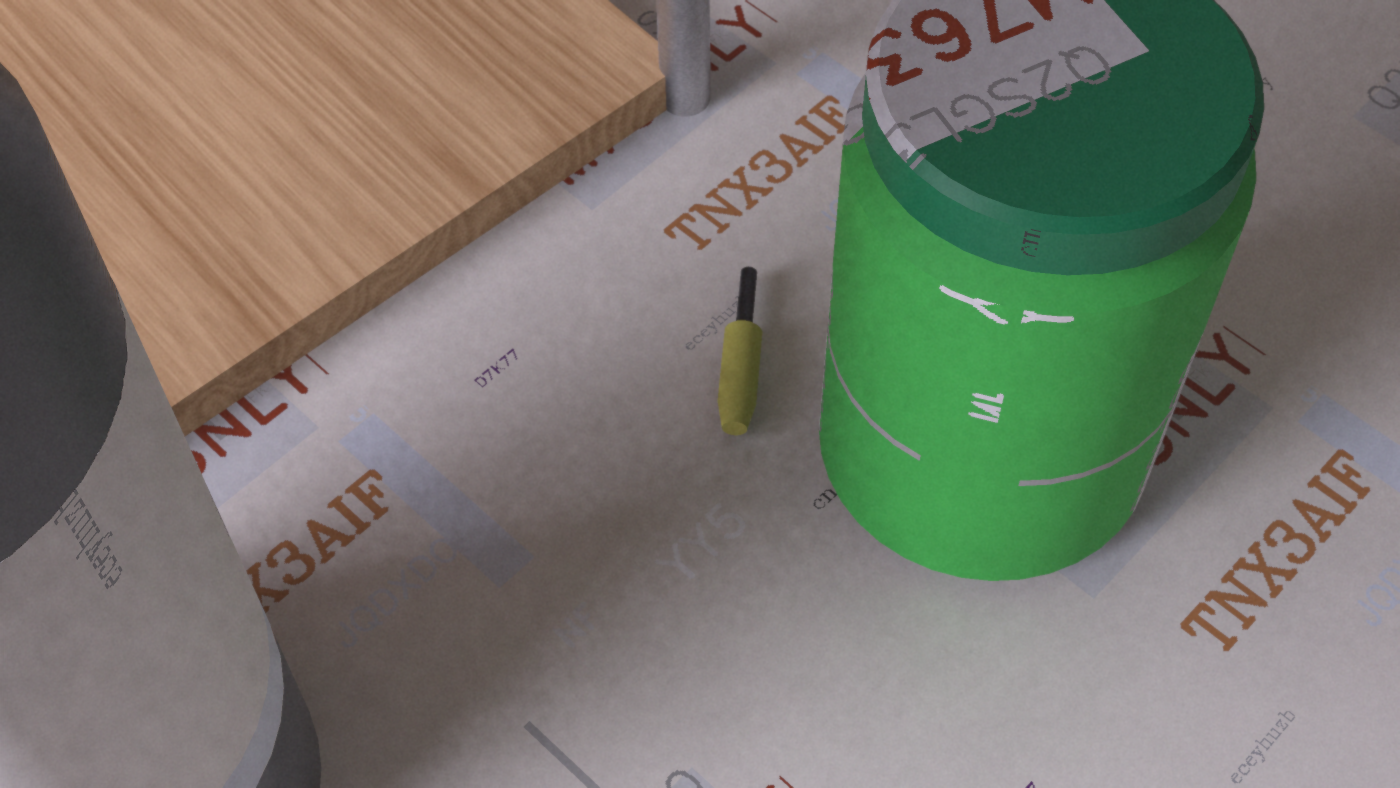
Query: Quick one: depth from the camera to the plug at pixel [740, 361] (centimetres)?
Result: 42.6 centimetres
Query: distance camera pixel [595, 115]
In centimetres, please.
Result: 46.2 centimetres
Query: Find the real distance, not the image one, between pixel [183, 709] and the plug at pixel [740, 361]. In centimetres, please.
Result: 16.7 centimetres
